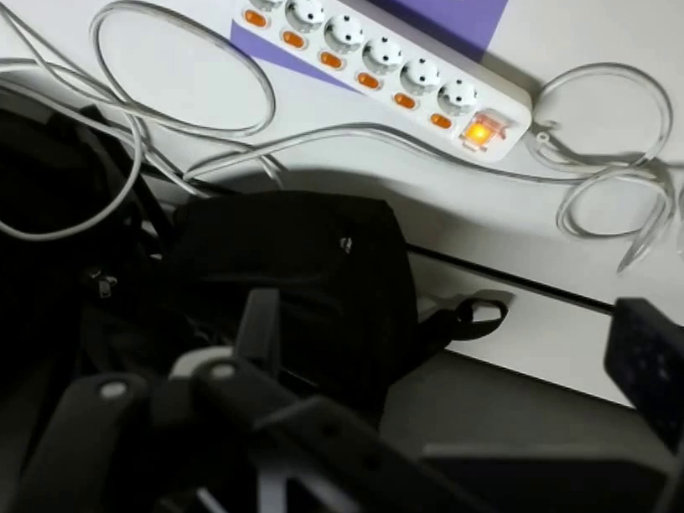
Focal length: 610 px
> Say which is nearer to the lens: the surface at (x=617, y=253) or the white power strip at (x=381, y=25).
white power strip at (x=381, y=25)
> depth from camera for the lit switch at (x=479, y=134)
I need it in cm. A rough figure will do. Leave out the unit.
62
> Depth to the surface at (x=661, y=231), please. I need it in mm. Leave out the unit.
680
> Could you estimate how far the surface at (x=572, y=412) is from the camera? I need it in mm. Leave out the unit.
875
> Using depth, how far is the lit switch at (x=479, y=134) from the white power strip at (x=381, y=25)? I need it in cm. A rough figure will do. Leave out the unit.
15
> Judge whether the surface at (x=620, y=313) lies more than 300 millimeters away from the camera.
No
